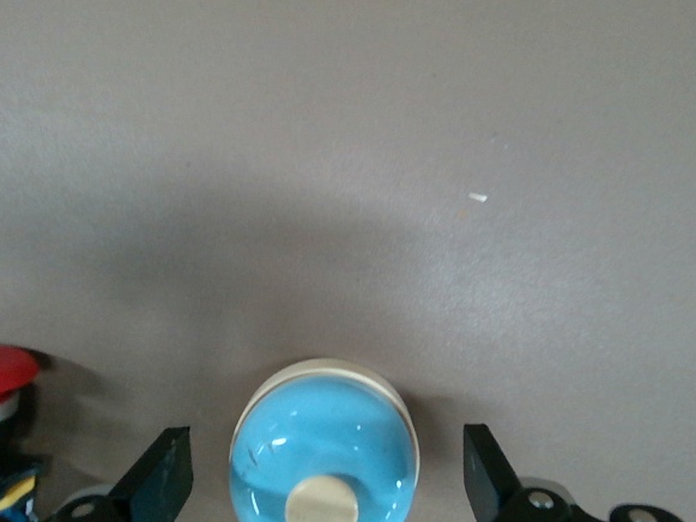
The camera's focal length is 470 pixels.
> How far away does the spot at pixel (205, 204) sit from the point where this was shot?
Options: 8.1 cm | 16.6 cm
16.6 cm
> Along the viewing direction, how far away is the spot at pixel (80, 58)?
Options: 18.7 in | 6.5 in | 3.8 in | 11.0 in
6.5 in
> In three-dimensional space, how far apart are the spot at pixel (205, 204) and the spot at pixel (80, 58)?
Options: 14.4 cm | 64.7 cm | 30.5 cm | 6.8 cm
6.8 cm
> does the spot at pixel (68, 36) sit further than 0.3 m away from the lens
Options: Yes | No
No
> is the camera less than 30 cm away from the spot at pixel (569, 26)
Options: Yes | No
Yes
